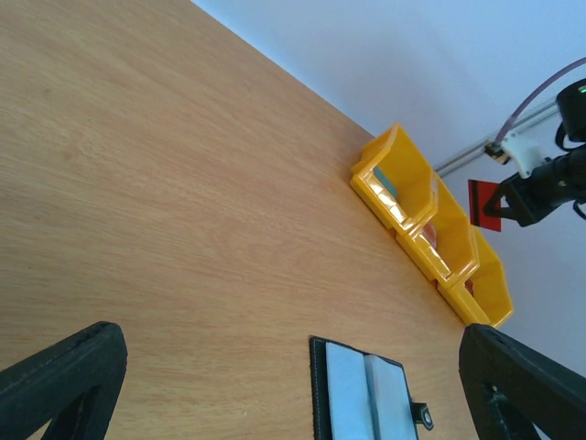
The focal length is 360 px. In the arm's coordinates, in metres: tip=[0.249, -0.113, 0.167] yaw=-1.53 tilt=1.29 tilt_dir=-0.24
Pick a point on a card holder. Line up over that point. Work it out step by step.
Card holder: pixel (363, 401)
Where the gripper would land: (74, 429)
Error right in the image ≈ 0.239 m
Error up in the image ≈ 0.057 m
Image right, in the arm's axes = (cos(yaw), sin(yaw)) = (cos(-1.53), sin(-1.53)) = (0.041, -0.999)
Image up, in the arm's axes = (-sin(yaw), cos(yaw)) = (0.999, 0.041)
Move = error right · image right + error up · image up = 0.239 · (0.041, -0.999) + 0.057 · (0.999, 0.041) = (0.067, -0.236) m
Target = tip + move = (0.249, -0.113) + (0.067, -0.236) = (0.316, -0.349) m
Distance to move = √(0.067² + (-0.236)²) = 0.245 m
Lined up to begin with (within 0.02 m)? 0.245 ≥ 0.02, so no
